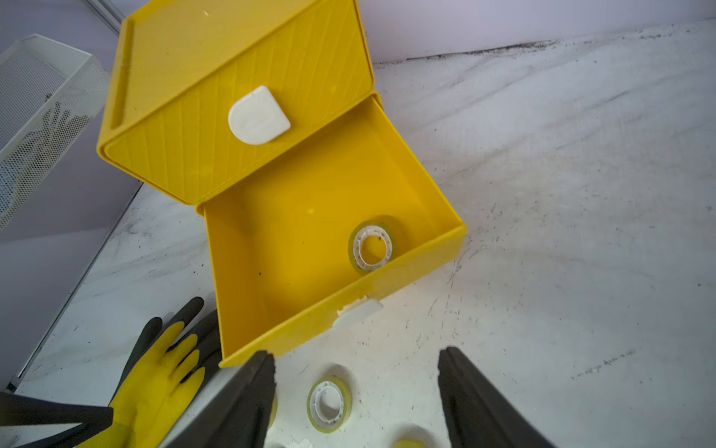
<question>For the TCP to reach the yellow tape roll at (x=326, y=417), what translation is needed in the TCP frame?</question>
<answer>It's 0.028 metres left, 0.188 metres down and 0.078 metres forward.</answer>
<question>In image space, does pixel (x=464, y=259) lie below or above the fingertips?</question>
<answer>In the image, pixel (x=464, y=259) is above the fingertips.</answer>
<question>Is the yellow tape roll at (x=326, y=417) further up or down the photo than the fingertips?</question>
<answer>The yellow tape roll at (x=326, y=417) is further down in the photo.</answer>
